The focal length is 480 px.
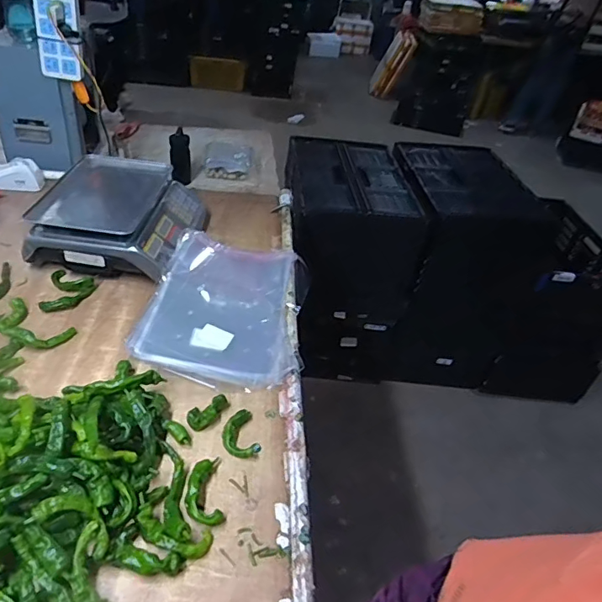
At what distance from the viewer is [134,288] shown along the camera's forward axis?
3.350 ft

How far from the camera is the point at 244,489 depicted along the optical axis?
70.5 centimetres

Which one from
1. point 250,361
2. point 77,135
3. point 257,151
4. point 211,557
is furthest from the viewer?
point 257,151

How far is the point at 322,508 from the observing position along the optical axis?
5.175 feet

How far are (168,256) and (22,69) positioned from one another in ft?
2.551

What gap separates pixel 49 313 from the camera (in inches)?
36.72

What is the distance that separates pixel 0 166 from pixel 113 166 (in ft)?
1.214

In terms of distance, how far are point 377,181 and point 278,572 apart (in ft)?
4.777

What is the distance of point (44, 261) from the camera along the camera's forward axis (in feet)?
3.320

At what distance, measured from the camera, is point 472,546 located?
0.369 metres

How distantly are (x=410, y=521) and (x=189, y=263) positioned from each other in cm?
120.6

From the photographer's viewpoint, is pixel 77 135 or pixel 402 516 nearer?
pixel 77 135

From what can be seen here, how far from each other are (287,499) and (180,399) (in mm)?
249

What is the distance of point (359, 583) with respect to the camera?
4.717 ft

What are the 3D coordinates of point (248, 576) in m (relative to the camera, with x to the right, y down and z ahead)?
(-0.070, 0.356, 0.622)

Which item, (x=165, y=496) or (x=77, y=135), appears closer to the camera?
(x=165, y=496)

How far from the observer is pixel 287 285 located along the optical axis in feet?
3.482

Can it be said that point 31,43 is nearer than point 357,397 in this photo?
Yes

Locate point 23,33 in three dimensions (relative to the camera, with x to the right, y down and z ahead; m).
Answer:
(-0.752, -0.723, 1.228)

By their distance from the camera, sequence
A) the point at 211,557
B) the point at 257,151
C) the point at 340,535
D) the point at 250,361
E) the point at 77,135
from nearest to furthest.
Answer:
the point at 211,557, the point at 250,361, the point at 77,135, the point at 340,535, the point at 257,151

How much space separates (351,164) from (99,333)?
1.218 m

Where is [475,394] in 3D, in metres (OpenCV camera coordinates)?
(0.704, 0.382, 2.016)

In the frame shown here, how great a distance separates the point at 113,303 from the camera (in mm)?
982
